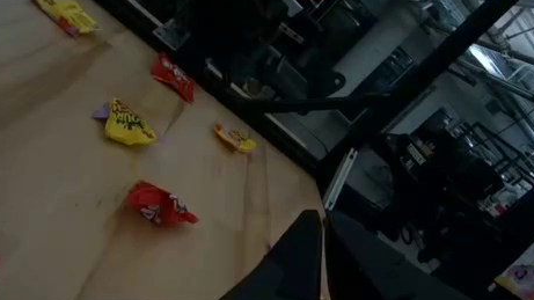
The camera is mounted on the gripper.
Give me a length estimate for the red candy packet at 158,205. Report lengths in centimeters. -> Roughly 7.0 centimeters.
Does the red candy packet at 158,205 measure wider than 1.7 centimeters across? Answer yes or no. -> Yes.
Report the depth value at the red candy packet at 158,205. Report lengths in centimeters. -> Roughly 34.5 centimeters.
